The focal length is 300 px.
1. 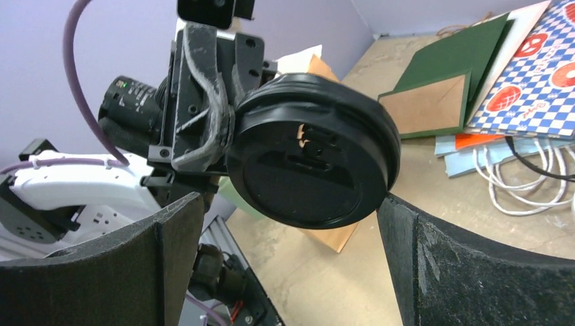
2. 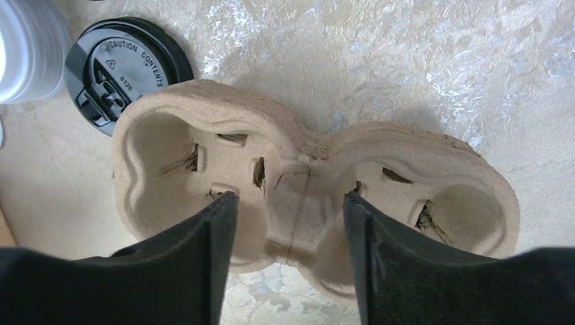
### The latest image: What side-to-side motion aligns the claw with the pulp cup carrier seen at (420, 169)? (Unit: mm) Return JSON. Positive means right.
{"right_mm": 60}

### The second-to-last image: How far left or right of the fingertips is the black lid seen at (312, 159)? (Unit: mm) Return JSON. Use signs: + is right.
{"right_mm": 10}

